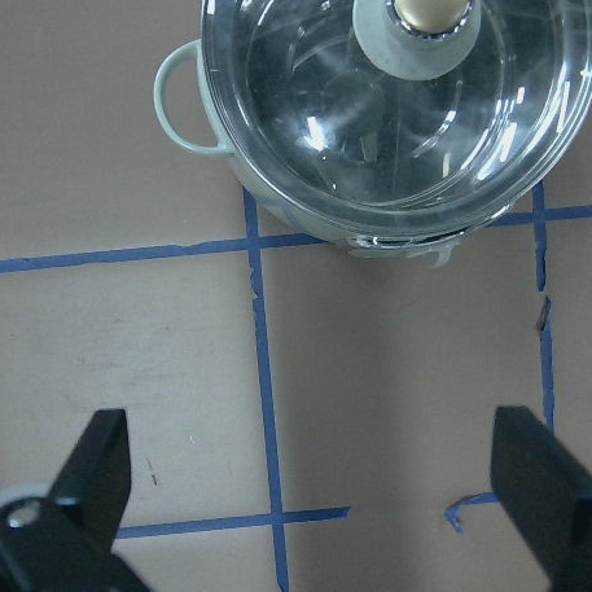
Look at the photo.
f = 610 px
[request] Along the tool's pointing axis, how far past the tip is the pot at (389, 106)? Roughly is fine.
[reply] 0.32m
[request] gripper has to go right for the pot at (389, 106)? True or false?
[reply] true
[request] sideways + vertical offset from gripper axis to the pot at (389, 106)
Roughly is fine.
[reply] right by 0.07m / up by 0.10m
